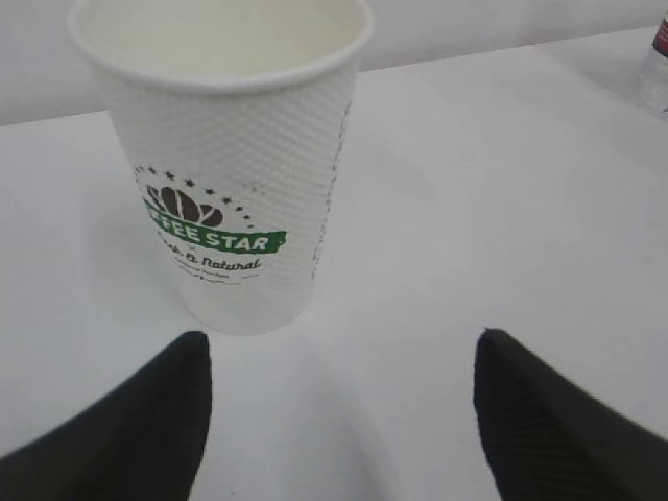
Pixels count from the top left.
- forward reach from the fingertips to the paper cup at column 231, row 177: 4 centimeters
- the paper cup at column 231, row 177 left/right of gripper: left
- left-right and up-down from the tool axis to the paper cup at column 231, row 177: 3 centimeters left / 4 centimeters up
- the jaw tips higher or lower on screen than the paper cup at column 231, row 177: lower
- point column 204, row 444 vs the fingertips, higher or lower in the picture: lower
